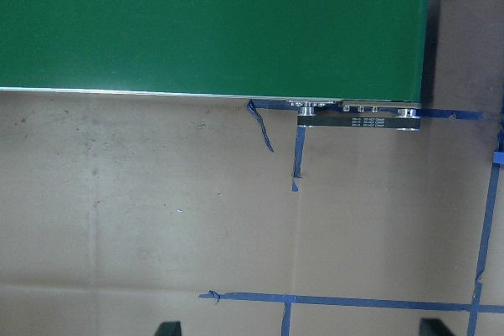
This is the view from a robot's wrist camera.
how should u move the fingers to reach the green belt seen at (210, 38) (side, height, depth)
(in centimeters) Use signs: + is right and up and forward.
[-7.1, +17.9, +24.3]
